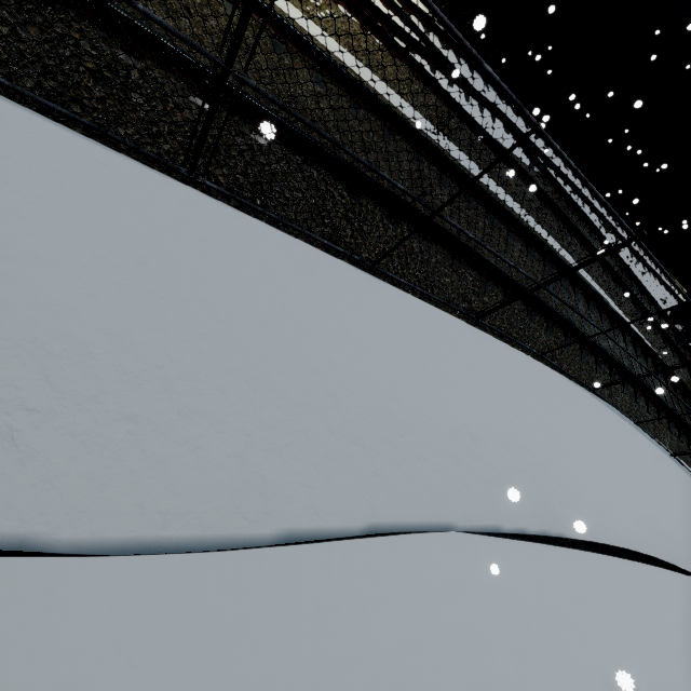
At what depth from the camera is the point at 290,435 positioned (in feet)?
9.18

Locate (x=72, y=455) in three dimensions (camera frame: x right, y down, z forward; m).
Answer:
(-1.60, 0.64, 2.03)

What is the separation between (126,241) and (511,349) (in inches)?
213

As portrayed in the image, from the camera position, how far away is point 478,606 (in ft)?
10.0

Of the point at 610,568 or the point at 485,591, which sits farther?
the point at 610,568

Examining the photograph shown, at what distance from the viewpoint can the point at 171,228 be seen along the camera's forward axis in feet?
9.37

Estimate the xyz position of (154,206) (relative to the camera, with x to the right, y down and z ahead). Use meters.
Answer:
(-1.57, -1.15, 2.85)

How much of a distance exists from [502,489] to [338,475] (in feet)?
8.04

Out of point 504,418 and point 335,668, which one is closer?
point 335,668

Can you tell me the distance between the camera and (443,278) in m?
5.03

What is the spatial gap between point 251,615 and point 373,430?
1.70 meters

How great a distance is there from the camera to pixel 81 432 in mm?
2066

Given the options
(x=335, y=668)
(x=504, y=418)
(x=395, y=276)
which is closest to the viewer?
(x=335, y=668)

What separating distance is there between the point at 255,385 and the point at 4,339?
149cm

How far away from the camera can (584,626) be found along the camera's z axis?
12.5 ft

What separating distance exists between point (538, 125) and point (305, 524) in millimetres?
3664

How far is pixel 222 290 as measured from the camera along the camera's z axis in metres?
2.91

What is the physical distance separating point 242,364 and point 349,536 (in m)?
1.77

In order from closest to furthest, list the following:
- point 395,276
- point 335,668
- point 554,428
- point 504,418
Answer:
1. point 335,668
2. point 395,276
3. point 504,418
4. point 554,428

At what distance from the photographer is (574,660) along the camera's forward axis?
3.50m

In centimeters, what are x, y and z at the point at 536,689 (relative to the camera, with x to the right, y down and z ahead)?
(169, 304, 306)

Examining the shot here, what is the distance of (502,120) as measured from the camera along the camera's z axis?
403 inches
